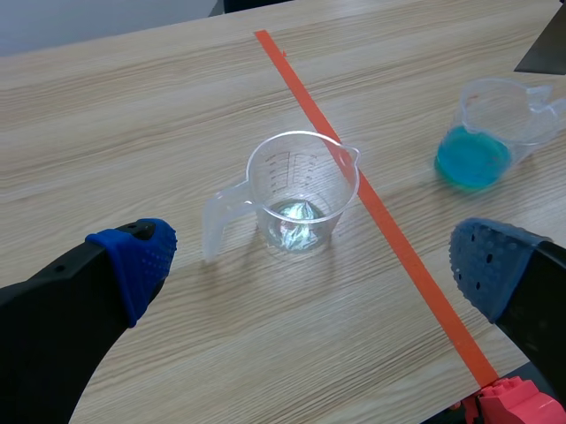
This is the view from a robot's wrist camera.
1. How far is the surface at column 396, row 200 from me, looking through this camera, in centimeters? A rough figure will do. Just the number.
38
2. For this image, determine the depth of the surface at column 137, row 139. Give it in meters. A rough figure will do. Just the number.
0.41
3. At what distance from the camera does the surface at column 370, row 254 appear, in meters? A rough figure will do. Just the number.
0.35
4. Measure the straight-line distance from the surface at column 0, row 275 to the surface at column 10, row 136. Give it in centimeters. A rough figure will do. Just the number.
18
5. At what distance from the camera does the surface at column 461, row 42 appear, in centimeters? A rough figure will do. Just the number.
53
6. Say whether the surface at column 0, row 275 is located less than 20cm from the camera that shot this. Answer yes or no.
No.
